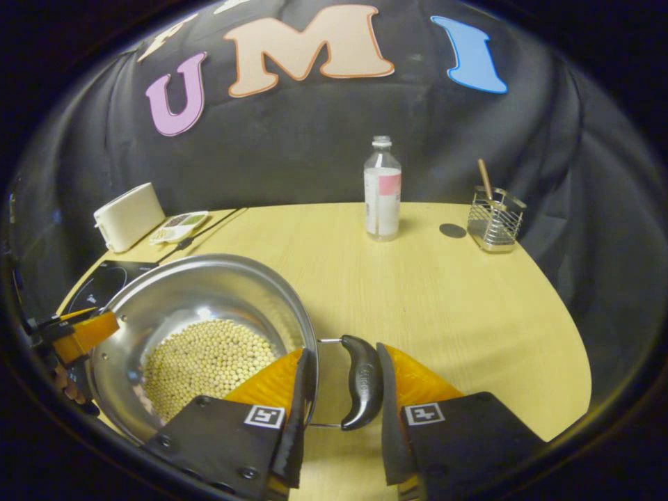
How much distance lies between point x=490, y=294 and the wooden stick near x=485, y=177, point to point?
=> 24.6 centimeters.
Could you work out the distance between the pink-and-white label near x=382, y=189 and the round pale-wood worktop near x=450, y=299?
=> 21.6 centimeters.
Estimate depth: point x=312, y=281.
=> 32.7 centimeters.
From where the camera is, is point x=344, y=201 the more distant one compared to the wooden stick near x=485, y=177? Answer yes or no.
=> Yes.
